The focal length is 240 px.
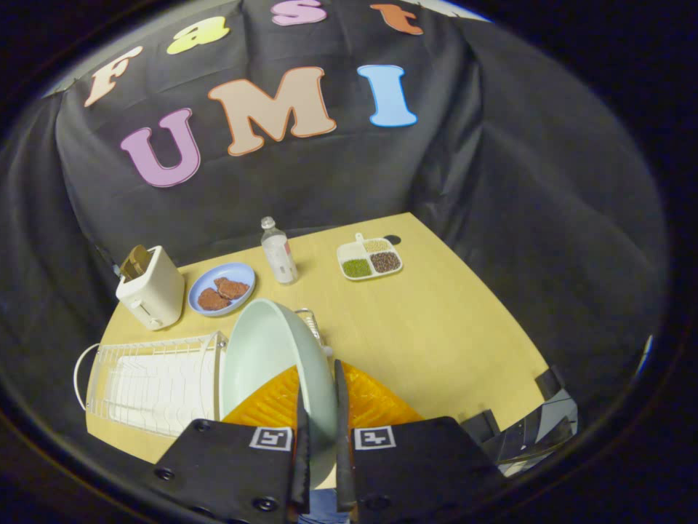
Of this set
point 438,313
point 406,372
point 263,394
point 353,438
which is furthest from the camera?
point 438,313

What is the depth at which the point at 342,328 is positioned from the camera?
482mm

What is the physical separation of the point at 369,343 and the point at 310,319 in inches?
5.21

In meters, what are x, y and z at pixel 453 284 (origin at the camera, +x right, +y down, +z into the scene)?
(0.261, 0.062, 0.551)

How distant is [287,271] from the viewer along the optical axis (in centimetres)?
57.2

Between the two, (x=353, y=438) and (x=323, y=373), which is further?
(x=323, y=373)

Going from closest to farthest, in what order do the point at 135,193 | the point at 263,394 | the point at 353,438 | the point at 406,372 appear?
the point at 353,438 → the point at 263,394 → the point at 406,372 → the point at 135,193

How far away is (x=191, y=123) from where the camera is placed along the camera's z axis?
0.518 metres

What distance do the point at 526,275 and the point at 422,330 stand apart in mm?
666

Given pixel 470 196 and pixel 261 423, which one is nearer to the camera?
pixel 261 423

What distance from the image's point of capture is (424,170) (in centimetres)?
80.4

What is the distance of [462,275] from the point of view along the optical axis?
0.575 metres

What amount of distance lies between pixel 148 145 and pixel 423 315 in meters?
1.048

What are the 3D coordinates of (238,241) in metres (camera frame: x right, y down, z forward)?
(-0.447, -0.101, 0.891)

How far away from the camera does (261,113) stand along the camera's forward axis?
0.576 metres

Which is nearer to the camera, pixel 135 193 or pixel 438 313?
pixel 438 313

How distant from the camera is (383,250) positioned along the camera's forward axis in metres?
0.656

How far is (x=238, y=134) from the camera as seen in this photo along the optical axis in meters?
0.607

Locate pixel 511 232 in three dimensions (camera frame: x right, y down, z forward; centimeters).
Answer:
(66.8, -14.4, 80.3)

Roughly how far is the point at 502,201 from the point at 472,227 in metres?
0.225

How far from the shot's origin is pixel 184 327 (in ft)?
1.646

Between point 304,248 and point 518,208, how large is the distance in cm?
82.9

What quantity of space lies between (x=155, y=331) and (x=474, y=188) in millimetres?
1319
